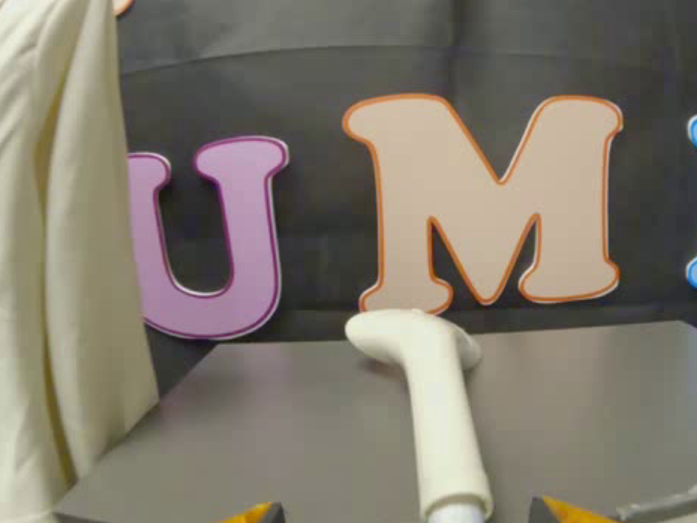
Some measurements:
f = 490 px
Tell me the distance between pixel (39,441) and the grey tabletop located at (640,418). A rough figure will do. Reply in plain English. Around 426 mm, point to point.
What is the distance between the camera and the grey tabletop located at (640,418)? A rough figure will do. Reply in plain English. Around 293 mm.
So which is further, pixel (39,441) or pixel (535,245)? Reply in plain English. pixel (535,245)
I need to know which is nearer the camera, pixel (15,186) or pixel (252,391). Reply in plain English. Should be pixel (15,186).
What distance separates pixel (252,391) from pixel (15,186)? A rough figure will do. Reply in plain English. Approximately 279 mm.
